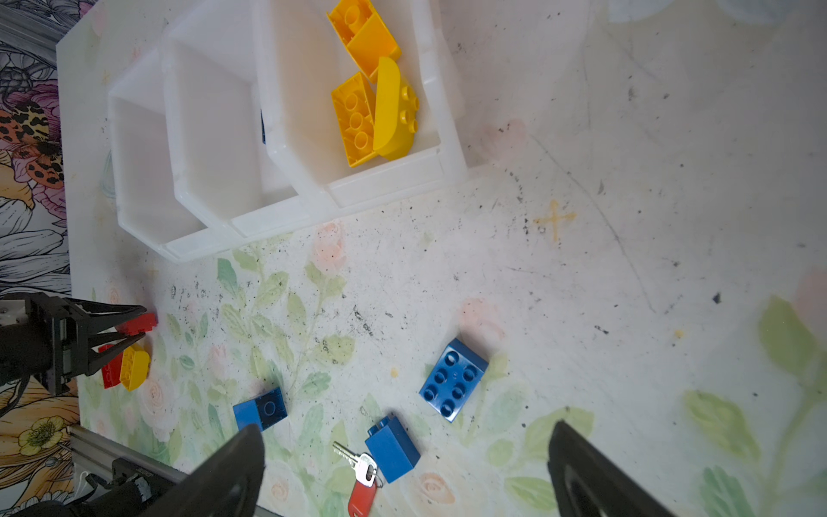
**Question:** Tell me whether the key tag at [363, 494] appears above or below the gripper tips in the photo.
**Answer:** In the photo, the key tag at [363, 494] is below the gripper tips.

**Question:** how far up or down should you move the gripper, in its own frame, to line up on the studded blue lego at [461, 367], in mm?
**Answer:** Go 67 millimeters down.

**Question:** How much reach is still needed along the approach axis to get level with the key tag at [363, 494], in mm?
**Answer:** Still 93 millimeters.

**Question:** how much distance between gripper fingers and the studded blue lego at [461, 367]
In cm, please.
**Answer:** It measures 12.6 centimeters.

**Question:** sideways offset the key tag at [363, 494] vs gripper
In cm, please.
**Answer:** About 4.2 centimeters left, I think.

